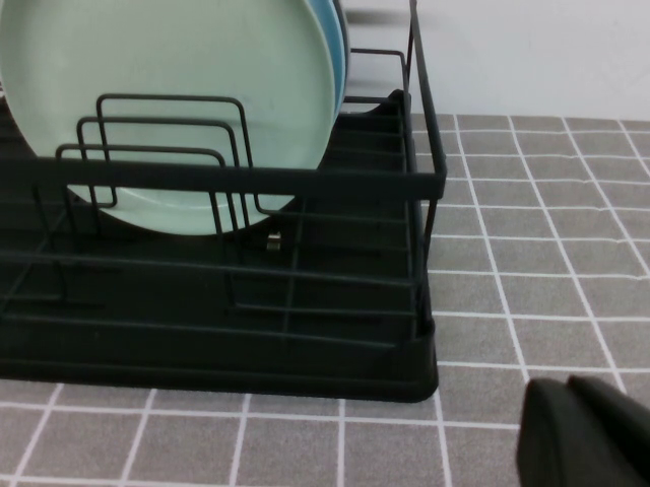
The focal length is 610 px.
The camera's distance to the plate located at (174, 61) comes out to 35.2 centimeters.
Between the rack located at (255, 336) and pixel (217, 145), the object deeper in the scene is pixel (217, 145).
In this photo, of pixel (479, 102) and pixel (561, 423), the one closer to the camera is pixel (561, 423).
Pixel (461, 42) and pixel (83, 129) differ in depth, and the closer of them is pixel (83, 129).
Pixel (35, 284) appears at a camera distance of 35.5 centimeters.
The camera sees pixel (165, 119) at a depth of 36.7 centimeters.
The vector from the plate located at (174, 61) to the rack located at (255, 336) has a length of 16.3 centimeters.
